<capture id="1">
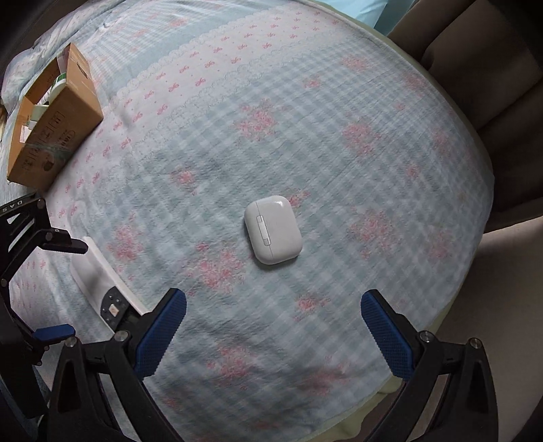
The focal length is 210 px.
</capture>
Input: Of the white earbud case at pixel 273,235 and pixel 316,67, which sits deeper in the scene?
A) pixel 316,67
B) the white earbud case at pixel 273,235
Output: A
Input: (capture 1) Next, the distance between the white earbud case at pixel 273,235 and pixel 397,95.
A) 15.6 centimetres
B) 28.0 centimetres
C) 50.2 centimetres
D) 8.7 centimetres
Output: B
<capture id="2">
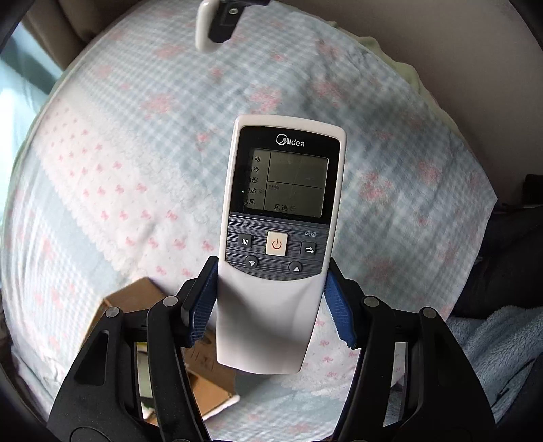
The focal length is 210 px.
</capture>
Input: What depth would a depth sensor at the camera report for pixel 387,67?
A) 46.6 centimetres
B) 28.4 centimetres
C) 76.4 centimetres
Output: B
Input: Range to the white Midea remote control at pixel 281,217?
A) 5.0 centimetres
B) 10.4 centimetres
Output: B
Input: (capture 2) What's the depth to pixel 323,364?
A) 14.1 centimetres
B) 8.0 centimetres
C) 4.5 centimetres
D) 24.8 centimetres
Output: D
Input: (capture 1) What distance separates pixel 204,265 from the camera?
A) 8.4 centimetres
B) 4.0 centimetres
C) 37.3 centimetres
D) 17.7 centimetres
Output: D
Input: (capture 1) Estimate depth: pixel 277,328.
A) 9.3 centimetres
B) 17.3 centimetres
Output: B
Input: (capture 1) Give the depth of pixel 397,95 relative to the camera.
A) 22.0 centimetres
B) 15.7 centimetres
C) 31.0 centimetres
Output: A
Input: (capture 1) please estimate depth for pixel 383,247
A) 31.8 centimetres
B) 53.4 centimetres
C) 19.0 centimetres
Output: C
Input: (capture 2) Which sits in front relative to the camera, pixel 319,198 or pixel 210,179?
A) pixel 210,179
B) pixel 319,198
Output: B
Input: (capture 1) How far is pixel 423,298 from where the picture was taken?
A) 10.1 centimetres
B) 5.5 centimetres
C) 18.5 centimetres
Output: C
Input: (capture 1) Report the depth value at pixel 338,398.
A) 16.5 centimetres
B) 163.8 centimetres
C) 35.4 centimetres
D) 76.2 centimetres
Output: A
